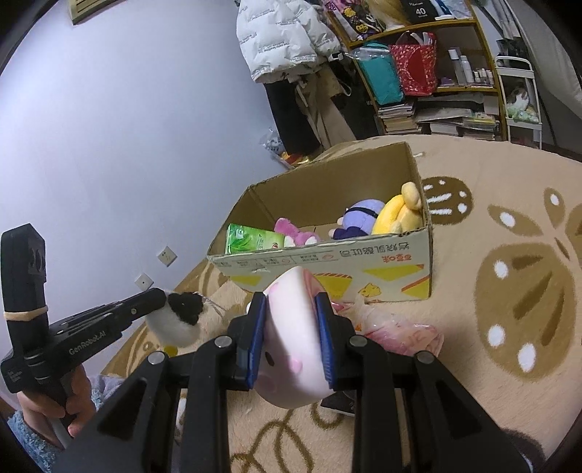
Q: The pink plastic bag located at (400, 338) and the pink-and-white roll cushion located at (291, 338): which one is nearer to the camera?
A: That would be the pink-and-white roll cushion.
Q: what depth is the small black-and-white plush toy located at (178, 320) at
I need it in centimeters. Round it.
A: Depth: 19 centimeters.
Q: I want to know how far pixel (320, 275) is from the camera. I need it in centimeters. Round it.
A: Depth: 22 centimeters.
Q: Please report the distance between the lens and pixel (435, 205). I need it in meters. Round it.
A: Pixel (435, 205) sits about 0.27 meters away.
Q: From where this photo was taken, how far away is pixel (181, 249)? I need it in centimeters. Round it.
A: Approximately 115 centimeters.
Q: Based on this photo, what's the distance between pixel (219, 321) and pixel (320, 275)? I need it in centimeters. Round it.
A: About 20 centimeters apart.
